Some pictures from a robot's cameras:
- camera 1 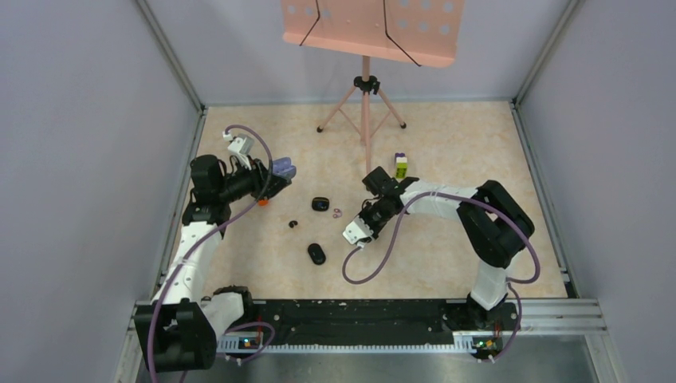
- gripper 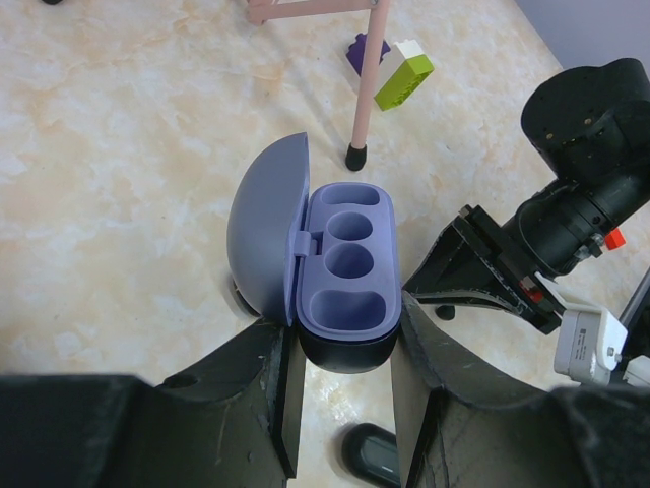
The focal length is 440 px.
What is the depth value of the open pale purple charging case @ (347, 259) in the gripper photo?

Depth: 12.3 centimetres.

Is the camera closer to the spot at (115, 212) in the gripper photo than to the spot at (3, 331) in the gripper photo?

No.

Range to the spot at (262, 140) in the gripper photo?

The depth is 40.5 centimetres.

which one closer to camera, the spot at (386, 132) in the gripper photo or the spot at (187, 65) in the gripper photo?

Should be the spot at (187, 65) in the gripper photo.

